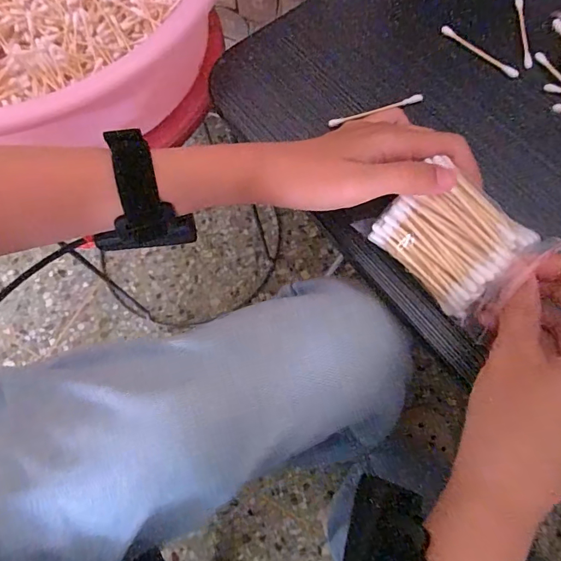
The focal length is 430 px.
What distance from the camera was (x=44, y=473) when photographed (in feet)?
0.90

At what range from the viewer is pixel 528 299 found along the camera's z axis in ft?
0.72

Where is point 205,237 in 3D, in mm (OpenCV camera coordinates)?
(-147, -84, 844)

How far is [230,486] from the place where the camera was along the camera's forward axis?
0.27 metres

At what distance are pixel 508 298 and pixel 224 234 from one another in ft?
2.21

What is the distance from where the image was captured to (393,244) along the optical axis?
0.26 metres

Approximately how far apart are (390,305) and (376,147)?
0.332 feet

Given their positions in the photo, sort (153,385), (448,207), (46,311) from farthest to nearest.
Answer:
(46,311) > (153,385) > (448,207)

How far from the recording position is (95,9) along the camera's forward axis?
1.375 feet

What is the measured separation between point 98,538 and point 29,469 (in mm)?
64

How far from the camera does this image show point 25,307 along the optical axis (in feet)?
2.67

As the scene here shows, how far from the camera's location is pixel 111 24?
0.42 meters

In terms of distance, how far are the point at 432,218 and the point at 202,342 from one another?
0.16 metres

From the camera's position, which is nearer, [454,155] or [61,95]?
[454,155]

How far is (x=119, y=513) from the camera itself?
0.28 meters

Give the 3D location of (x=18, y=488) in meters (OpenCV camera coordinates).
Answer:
(-0.169, 0.134, 0.276)

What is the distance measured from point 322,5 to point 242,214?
0.52 m

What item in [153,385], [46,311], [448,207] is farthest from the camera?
[46,311]

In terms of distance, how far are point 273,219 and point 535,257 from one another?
0.66 m

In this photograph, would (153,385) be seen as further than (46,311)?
No

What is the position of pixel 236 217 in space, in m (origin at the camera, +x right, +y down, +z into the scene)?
(-0.089, -0.126, 0.861)

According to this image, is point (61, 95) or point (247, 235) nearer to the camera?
point (61, 95)

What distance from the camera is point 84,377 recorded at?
0.985ft
